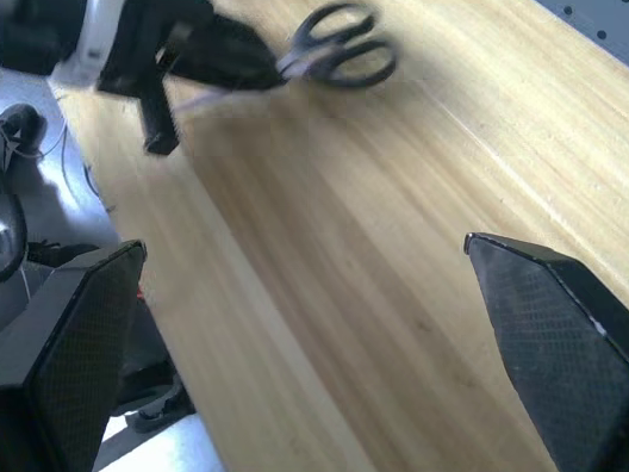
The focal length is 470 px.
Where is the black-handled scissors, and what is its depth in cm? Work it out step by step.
Position in the image: (337, 47)
Edge pixels: (295, 33), (397, 53)
Size in the image = sqrt((397 - 295)**2 + (53 - 33)**2) = 104 px
Actual size ~ 6.7 cm
Distance = focal length * actual size / size in the image = 470 * 6.7 / 104 = 30.3 cm
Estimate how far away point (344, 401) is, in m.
0.220
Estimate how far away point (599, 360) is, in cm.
6.5
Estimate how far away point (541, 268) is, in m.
0.078
